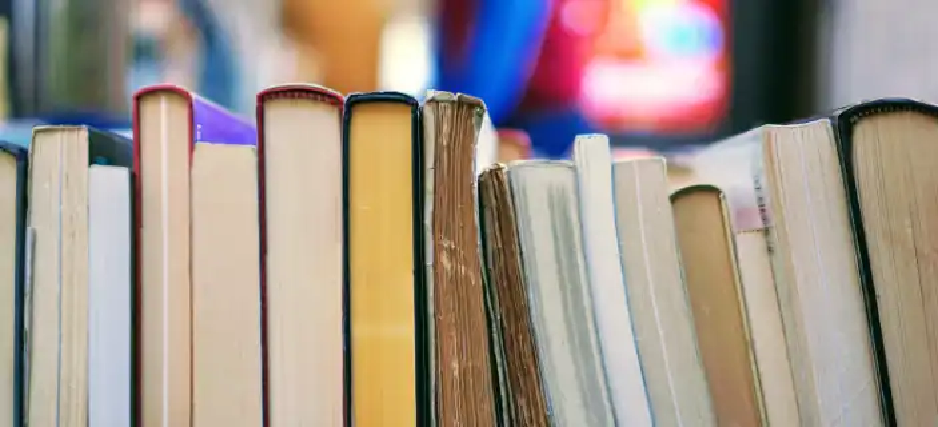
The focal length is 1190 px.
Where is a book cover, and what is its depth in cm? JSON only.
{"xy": [262, 182], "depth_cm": 54.7}
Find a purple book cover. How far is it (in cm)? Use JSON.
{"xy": [220, 124], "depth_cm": 61.6}
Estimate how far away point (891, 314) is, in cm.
54.8
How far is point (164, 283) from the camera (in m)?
0.555
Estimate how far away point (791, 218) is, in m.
0.560
